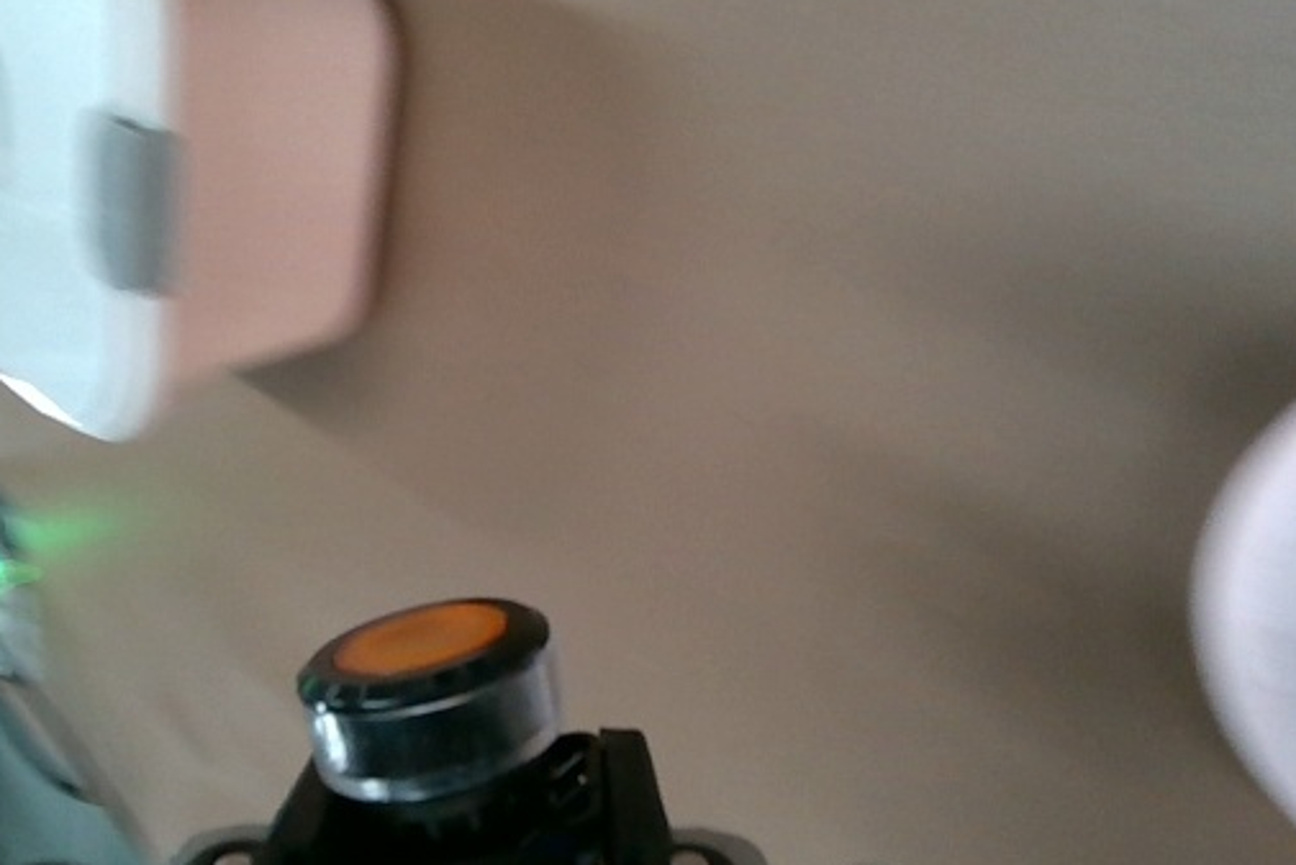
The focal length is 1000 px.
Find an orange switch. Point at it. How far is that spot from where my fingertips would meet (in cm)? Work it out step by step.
Where the fingertips would meet: pixel (490, 789), depth ≈ 16.4 cm
Orange switch: pixel (427, 696), depth ≈ 12.6 cm
Forward = object depth − fingertip depth = 12.6 − 16.4 = -3.8 cm
Right of the fingertips ≈ -0.5 cm
Down from the fingertips ≈ -2.6 cm
Total distance = √(forward² + right² + down²) = √((-3.8)² + (-0.5)² + (-2.6)²) = 4.6 cm
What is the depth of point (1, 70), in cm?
39.8
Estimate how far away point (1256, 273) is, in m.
0.28
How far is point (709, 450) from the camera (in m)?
0.41
